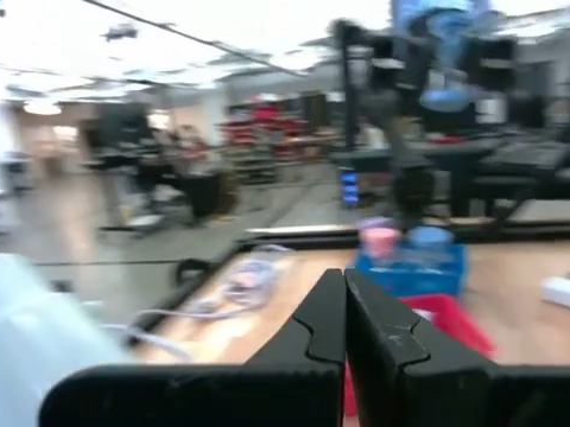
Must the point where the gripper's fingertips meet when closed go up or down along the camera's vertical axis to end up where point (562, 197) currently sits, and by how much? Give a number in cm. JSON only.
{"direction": "up", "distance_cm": 5.8}

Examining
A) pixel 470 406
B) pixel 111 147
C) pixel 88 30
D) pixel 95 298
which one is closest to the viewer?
pixel 470 406

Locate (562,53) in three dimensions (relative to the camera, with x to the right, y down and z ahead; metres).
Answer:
(2.989, -1.725, 3.925)

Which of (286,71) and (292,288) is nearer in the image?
(292,288)

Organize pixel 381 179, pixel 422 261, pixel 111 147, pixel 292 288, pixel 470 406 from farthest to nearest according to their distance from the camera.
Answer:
pixel 111 147
pixel 381 179
pixel 292 288
pixel 422 261
pixel 470 406

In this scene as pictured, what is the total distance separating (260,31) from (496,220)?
15.945 feet

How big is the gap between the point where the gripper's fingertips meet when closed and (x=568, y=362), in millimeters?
380

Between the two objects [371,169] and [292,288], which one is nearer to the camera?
[292,288]

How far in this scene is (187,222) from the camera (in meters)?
4.59

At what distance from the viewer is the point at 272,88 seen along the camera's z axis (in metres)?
5.15

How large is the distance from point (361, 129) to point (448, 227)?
1.782 feet

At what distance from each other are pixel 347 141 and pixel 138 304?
2031 millimetres

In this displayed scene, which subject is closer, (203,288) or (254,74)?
(203,288)

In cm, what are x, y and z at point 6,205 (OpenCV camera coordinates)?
(-334.0, -9.2, 482.2)

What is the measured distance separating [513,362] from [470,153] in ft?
2.33

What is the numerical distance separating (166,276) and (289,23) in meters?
3.55

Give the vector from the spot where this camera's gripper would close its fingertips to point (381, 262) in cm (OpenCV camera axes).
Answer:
(11.3, 4.6, 40.2)

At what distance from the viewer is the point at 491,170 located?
952mm

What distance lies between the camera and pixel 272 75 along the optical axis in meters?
5.11

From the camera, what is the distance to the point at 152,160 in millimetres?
4142

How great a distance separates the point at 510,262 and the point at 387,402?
2.066ft

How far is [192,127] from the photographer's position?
5.25 m

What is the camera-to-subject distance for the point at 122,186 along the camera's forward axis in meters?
4.52

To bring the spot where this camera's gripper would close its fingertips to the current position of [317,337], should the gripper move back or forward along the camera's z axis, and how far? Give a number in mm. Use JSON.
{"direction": "back", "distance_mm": 42}

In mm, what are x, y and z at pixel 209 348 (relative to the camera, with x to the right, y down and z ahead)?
(-92, 166, 478)

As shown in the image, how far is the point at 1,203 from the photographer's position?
4.80 m

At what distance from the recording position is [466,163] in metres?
0.97
